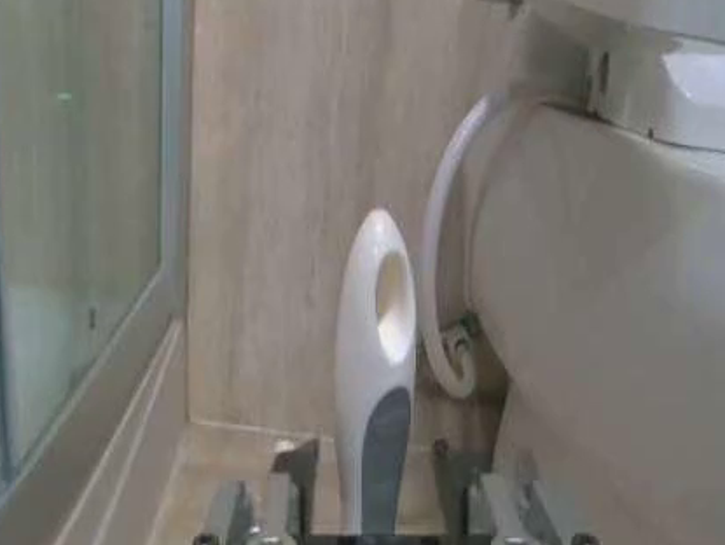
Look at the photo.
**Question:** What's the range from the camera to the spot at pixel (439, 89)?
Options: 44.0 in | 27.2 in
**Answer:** 27.2 in

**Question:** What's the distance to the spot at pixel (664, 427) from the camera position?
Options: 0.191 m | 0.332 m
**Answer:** 0.332 m

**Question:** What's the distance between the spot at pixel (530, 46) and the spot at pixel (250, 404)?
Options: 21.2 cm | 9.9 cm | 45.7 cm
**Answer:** 45.7 cm

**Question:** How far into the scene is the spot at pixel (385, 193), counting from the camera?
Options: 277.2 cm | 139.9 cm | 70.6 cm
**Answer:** 70.6 cm

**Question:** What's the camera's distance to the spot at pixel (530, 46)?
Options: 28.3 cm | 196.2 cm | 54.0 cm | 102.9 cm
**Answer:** 54.0 cm

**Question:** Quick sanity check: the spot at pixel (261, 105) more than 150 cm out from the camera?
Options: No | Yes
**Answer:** No

